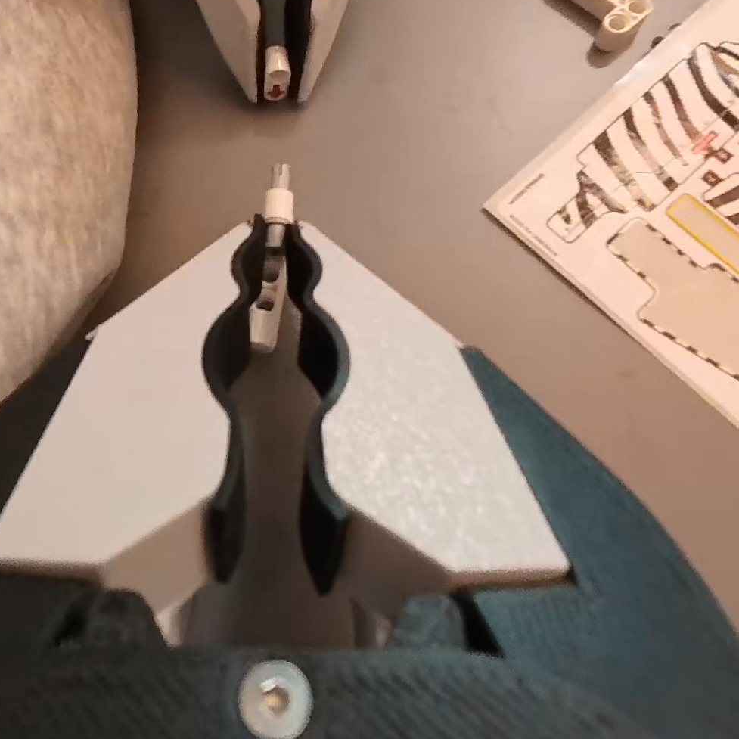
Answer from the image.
[request] So how far away from us is the white L-shaped beam near (602, 0) in this picture, in centimetres?
[reply] About 17.5 cm
[request] Say the depth of the surface at (153, 135). In centimetres, please.
[reply] About 17.0 cm
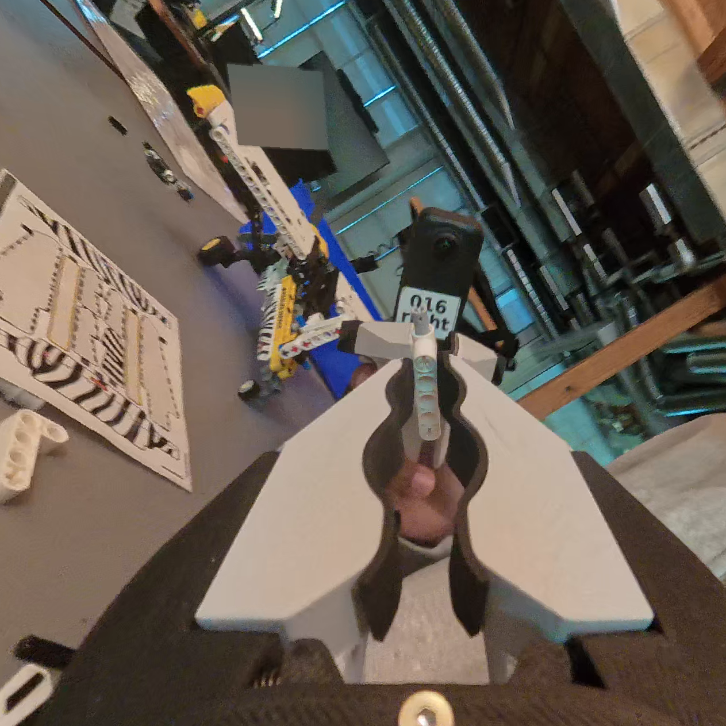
[request] So how far away from us is the white bush near (423, 345) in this picture, in centimetres?
[reply] About 14.2 cm
[request] Say the depth of the surface at (227, 35). In centimetres, please.
[reply] About 353.1 cm
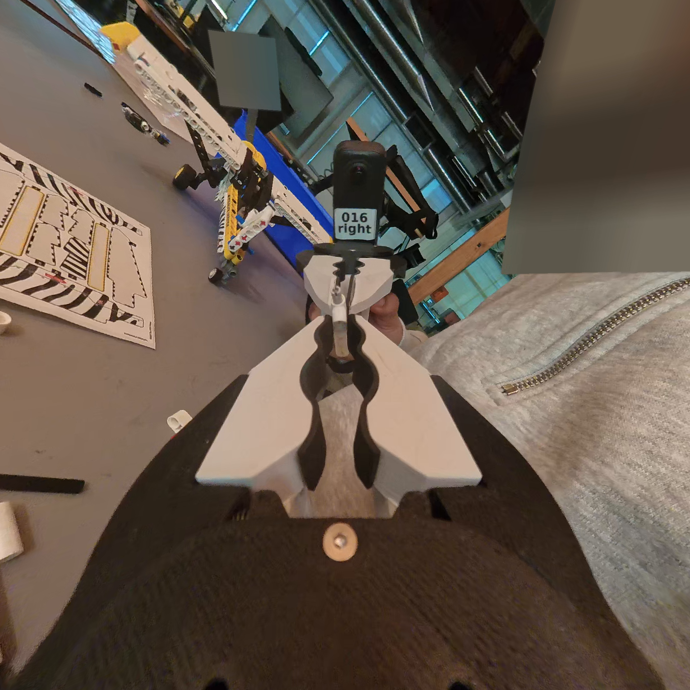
[request] So how far away from us is the grey table near (112, 392) in this picture, in centimetres?
[reply] About 14.5 cm
[request] Say the depth of the surface at (418, 391). In centimetres, please.
[reply] About 8.7 cm
